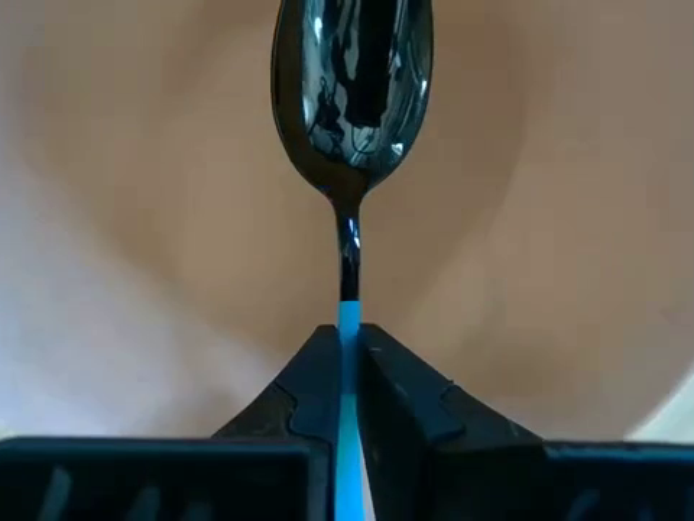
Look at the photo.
Please report the left/right offset of the bowl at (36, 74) from the gripper. (Unit: inches)
Estimate: 3.3 in left.

How far the fingers are from the metal spoon at (352, 44) in inches?
Something like 2.6 in.

After a 0.9 in push forward along its pointing axis, is the end effector still shy of the bowl? Answer yes or no.
Yes.

